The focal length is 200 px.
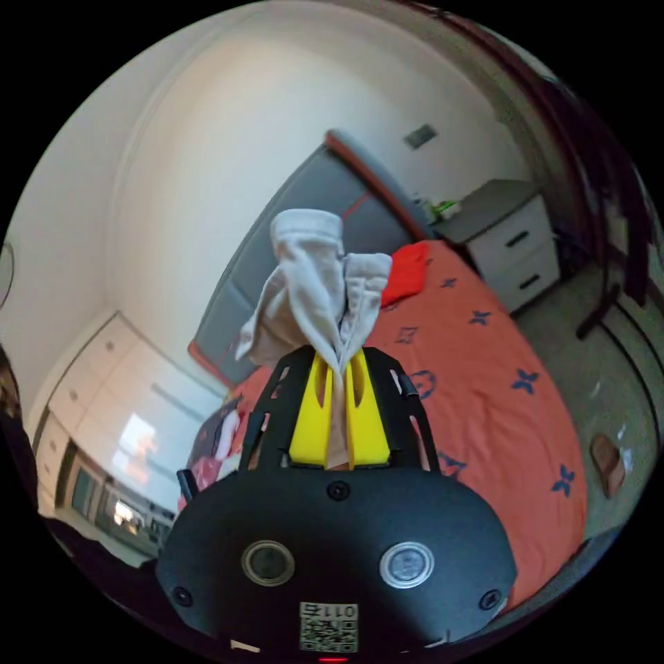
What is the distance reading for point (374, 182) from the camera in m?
0.654

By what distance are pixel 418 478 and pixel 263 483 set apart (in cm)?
4.5

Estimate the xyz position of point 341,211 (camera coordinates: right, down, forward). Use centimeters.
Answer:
(3.2, -57.4, 76.6)

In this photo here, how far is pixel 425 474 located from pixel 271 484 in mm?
45

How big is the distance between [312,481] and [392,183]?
94.4cm

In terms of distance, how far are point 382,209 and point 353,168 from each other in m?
0.225

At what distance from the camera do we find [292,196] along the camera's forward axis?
0.756 meters

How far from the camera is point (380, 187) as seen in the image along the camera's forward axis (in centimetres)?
66.1

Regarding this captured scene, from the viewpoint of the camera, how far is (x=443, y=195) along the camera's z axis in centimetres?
74.6

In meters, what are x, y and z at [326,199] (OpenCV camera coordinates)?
(-0.037, -0.628, 0.746)

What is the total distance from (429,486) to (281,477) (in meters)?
0.043

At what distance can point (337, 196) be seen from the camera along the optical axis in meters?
0.728

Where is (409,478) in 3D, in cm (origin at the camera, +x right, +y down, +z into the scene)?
(2.2, 4.0, 4.6)

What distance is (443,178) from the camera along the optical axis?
0.691 meters

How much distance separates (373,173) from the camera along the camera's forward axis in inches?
24.82

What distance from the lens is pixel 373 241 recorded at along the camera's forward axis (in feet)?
2.694

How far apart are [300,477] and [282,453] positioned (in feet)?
0.047

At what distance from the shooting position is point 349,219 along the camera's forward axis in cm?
78.2
